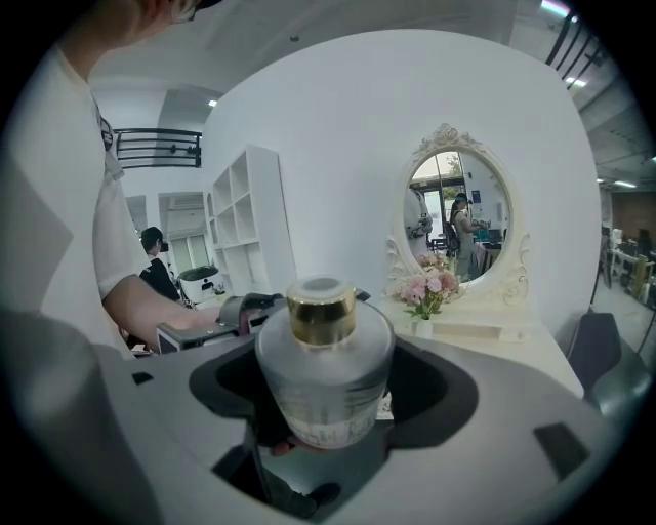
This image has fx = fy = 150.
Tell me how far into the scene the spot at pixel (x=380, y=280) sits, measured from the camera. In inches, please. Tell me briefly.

30.1 inches.

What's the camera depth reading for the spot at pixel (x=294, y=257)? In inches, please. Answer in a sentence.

I'd estimate 43.8 inches.

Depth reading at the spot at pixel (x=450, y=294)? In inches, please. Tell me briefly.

Depth: 16.8 inches.

